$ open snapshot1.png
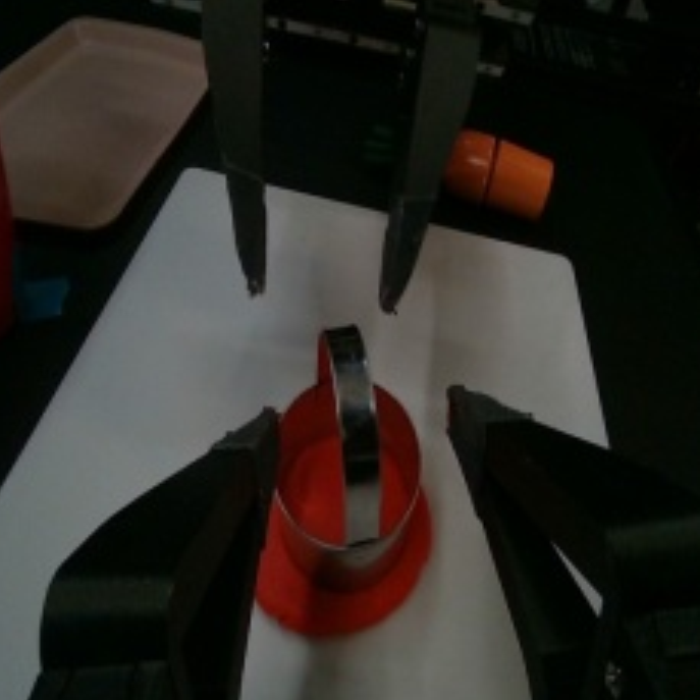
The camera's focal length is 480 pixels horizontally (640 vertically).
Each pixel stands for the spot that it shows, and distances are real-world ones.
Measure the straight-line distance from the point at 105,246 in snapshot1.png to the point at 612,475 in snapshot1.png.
12.5 inches
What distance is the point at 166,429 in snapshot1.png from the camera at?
9.6 inches
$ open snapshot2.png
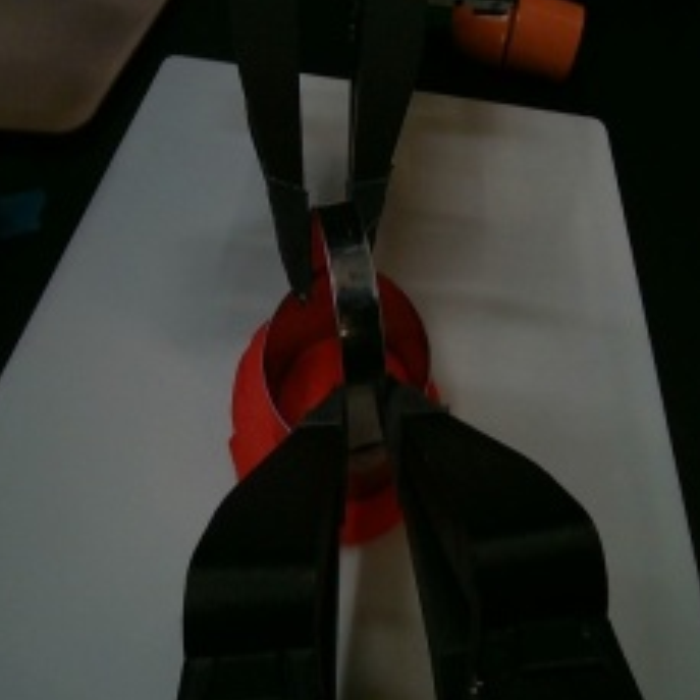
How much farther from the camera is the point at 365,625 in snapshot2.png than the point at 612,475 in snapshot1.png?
2.7 inches
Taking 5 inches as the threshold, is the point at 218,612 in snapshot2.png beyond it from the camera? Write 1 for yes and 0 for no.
0
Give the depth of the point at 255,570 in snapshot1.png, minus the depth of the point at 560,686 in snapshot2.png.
2.0 inches
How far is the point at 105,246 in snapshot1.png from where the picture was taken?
12.4 inches
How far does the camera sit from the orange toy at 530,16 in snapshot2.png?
10.9 inches
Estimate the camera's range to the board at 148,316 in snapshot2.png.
8.1 inches
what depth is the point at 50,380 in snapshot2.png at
7.5 inches
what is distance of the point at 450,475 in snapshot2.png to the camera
3.6 inches
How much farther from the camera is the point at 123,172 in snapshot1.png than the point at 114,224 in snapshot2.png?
5.1 inches
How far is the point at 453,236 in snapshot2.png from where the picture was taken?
9.0 inches
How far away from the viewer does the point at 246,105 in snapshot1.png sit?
6.6 inches
